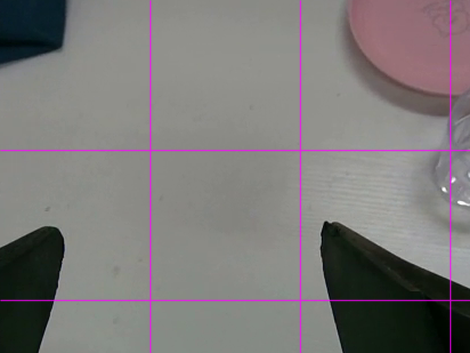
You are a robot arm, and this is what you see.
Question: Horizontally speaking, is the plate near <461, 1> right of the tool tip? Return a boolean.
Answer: true

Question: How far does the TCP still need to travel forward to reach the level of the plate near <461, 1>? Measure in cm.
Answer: 33.4 cm

